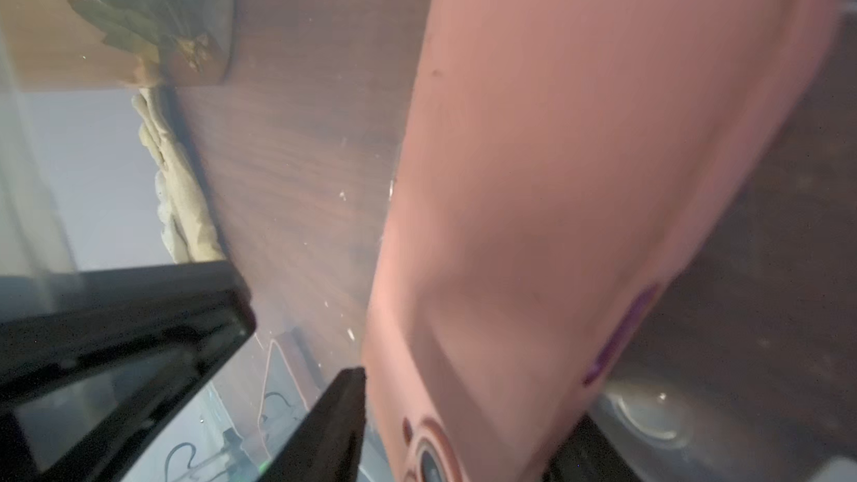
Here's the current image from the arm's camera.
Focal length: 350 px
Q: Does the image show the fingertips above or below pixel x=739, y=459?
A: Above
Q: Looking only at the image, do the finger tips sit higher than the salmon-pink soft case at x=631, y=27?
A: No
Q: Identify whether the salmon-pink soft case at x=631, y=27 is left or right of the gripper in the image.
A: Right
